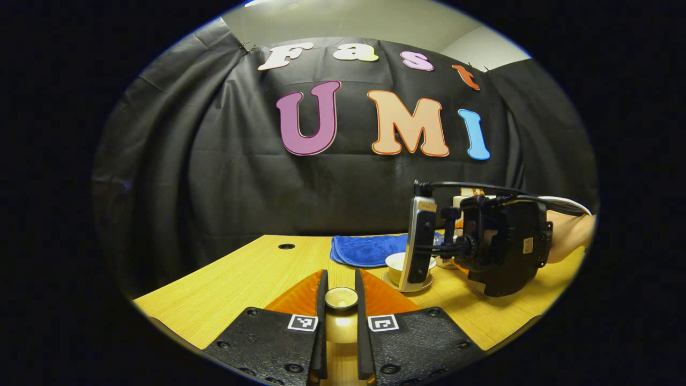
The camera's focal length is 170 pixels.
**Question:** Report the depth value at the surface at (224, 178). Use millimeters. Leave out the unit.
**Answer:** 521

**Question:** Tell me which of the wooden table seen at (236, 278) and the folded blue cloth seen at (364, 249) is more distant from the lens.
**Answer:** folded blue cloth

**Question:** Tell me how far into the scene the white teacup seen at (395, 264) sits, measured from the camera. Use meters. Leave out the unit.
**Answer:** 0.235

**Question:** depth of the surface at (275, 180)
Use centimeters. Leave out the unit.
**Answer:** 58.5

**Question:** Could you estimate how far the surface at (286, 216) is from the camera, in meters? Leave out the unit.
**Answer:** 0.603

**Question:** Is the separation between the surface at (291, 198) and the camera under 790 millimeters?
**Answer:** yes

